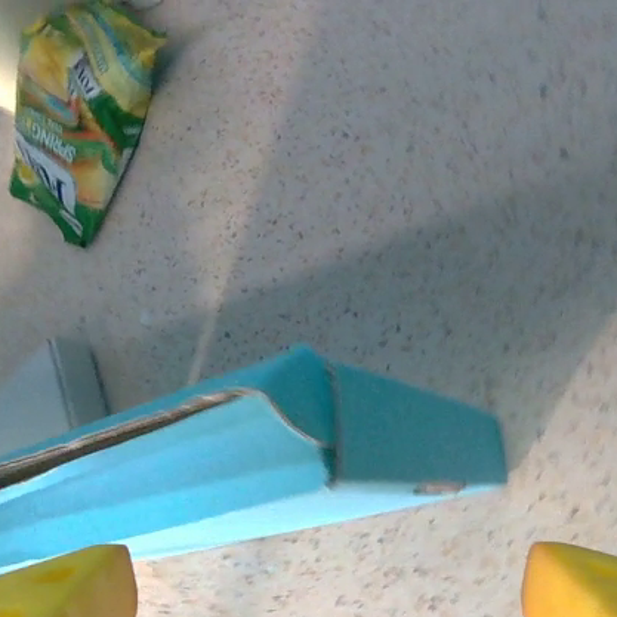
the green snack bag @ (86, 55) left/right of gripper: left
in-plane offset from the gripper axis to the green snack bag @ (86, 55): left by 14.7 centimeters; up by 8.5 centimeters
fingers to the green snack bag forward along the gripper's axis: 33.1 centimeters
